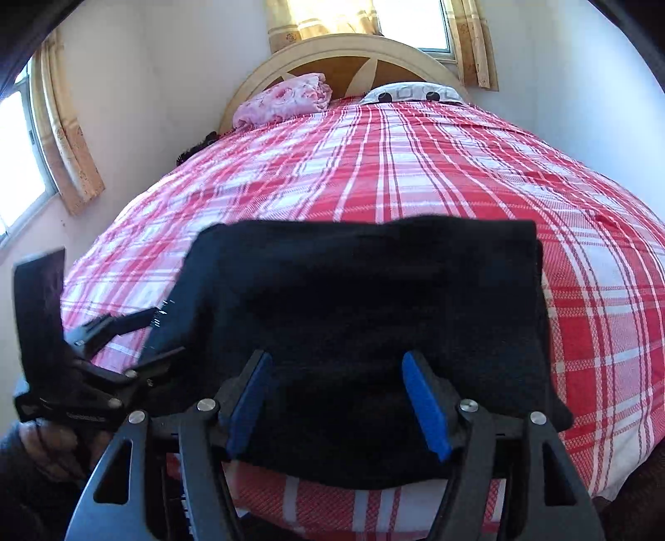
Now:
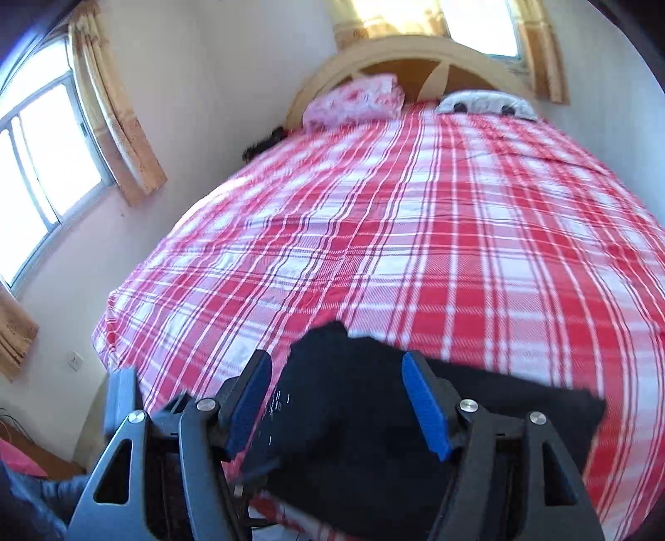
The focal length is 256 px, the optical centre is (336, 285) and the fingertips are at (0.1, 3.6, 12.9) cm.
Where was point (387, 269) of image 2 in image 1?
[285, 202]
